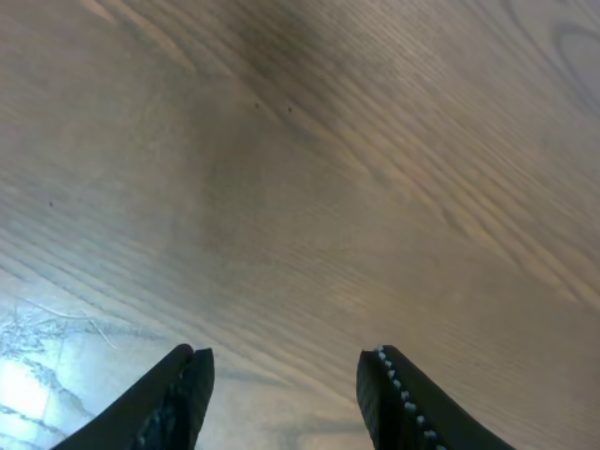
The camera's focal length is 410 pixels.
So how far away from us is the surface at (18, 339) in this picture?
[A] 11.5 cm
[B] 25.0 cm
Answer:
B
which is deeper the surface at (246, 143) or the surface at (80, 286)
[A] the surface at (80, 286)
[B] the surface at (246, 143)
Answer:
B
Please determine whether the surface at (575, 133) is closer to the camera than the surface at (390, 205).
[A] Yes
[B] No
Answer:
B
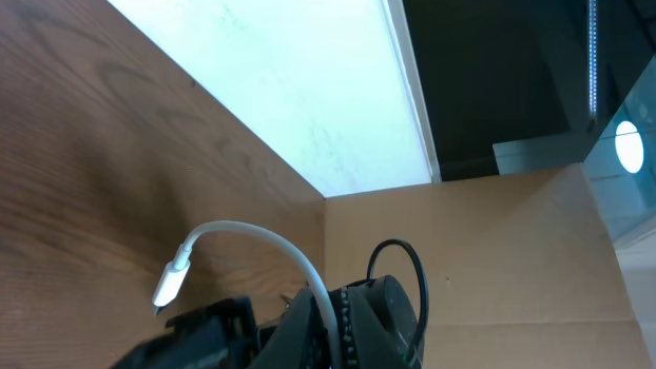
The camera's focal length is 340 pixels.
So how far away from us is the surface at (50, 284) in this picture?
[A] 55.9 cm
[B] 35.3 cm
Answer:
B
which is deeper the surface at (61, 201) or the surface at (402, 211)
[A] the surface at (61, 201)
[B] the surface at (402, 211)
Answer:
B
Please determine whether the surface at (80, 257) is closer to the camera than the surface at (346, 14).
[A] Yes
[B] No
Answer:
A
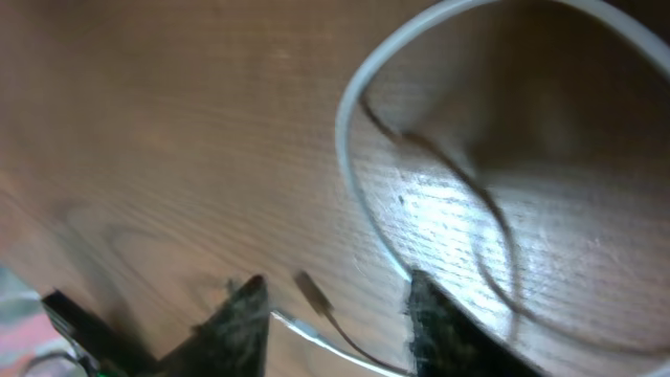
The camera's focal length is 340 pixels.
So how far away from us is the surface at (324, 287) in this picture?
[A] 27.9 cm
[B] 17.0 cm
[C] 6.3 cm
[D] 10.3 cm
Answer:
B
which is deeper the surface at (166, 115) or the surface at (570, 148)
[A] the surface at (166, 115)
[B] the surface at (570, 148)
Answer:
A
Please determine whether the surface at (558, 38) is closer to the camera than the surface at (66, 268).
[A] Yes
[B] No
Answer:
A
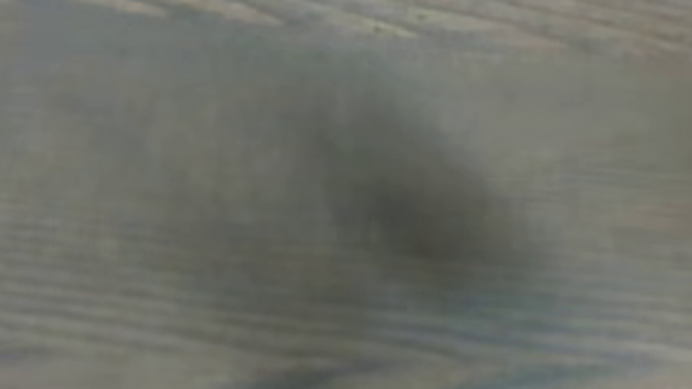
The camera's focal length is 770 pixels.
So how far away from us is the surface at (91, 340) in this picture?
[A] 35.4 cm
[B] 71.5 cm
[C] 17.5 cm
[D] 144.7 cm
Answer:
A
